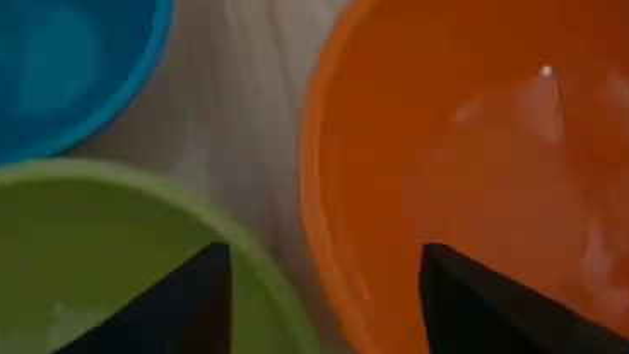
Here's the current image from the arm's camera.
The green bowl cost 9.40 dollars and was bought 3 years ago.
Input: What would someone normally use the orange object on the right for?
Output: It's a bowl, normally used for holding or serving food.
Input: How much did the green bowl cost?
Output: 9.40 dollars
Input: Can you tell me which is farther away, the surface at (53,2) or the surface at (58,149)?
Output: the surface at (53,2)
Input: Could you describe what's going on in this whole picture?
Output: Three plain, colorful bowls, one blue, one green and one orange, sit close together on a pale surface that looks like wood. The two dark fingers of a gripper reach in from the bottom edge, apart from each other. The view is close-up, dim and a bit blurry.
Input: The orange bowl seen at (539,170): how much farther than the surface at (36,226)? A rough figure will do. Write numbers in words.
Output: eighty millimetres
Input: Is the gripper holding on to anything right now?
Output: Nothing that I can see; its jaws look open.
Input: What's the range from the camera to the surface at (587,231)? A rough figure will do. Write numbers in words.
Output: two hundred eighty-six millimetres
